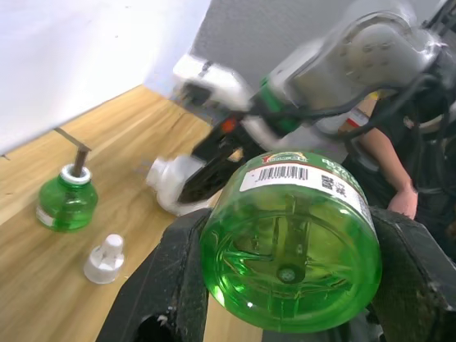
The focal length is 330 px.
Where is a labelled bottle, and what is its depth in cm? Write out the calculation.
Location: (290, 241)
Opposite edges: (201, 247), (377, 237)
Size in pixels = √((377 - 201)² + (247 - 237)²) = 176 px
Real size ≈ 4.3 cm
Distance = focal length · real size / size in pixels = 330 · 4.3 / 176 = 8.1 cm
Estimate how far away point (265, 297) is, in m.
0.087
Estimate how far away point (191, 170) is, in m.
0.323
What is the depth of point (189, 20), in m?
0.605
